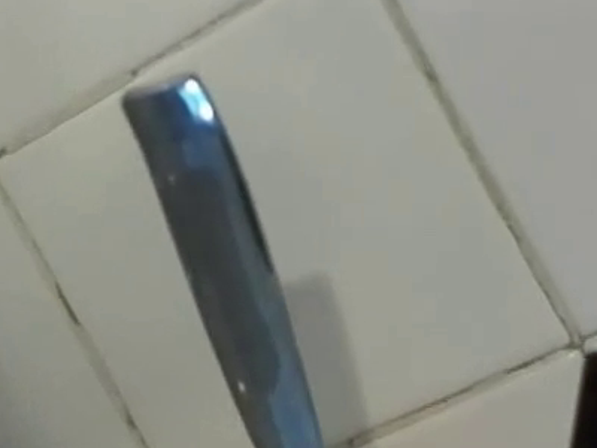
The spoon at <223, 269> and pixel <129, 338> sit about 10 cm from each other.
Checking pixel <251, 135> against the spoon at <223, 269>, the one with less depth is the spoon at <223, 269>.
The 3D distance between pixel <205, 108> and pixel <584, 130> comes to 12 cm.
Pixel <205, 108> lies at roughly 19 cm from the camera.
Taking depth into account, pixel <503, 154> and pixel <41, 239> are 12 cm apart.
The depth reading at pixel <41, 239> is 29 cm.
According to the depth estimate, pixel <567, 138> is 28 cm from the camera.
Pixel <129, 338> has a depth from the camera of 29 cm.
